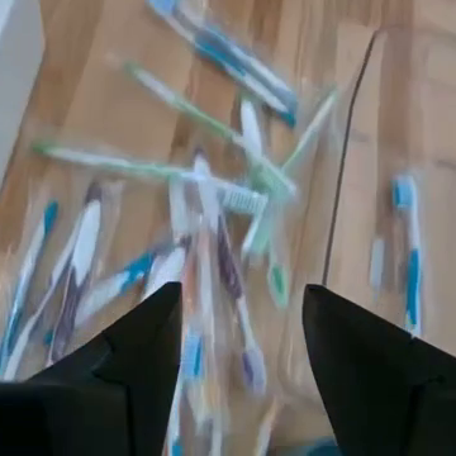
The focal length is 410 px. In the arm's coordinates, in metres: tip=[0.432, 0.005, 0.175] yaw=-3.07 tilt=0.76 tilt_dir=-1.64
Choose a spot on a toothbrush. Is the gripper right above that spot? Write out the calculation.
Toothbrush: at (48, 215)
Going straight down, the gripper lands at: (185, 359)
Gap right in the image ≈ -0.102 m
Gap up in the image ≈ 0.098 m
Image right, in the arm's axes = (cos(yaw), sin(yaw)) = (cos(-3.07), sin(-3.07)) = (-0.997, -0.072)
Image up, in the arm's axes = (-sin(yaw), cos(yaw)) = (0.072, -0.997)
Move = gap right × image right + gap up × image up = -0.102 × (-0.997, -0.072) + 0.098 × (0.072, -0.997) = (0.109, -0.090) m
New position = tip + move = (0.432, 0.005) + (0.109, -0.090) = (0.541, -0.085) m
Length of the move = √(0.109² + (-0.090)²) = 0.141 m
Lined up (within 0.02 m)? 0.141 ≥ 0.02, so no
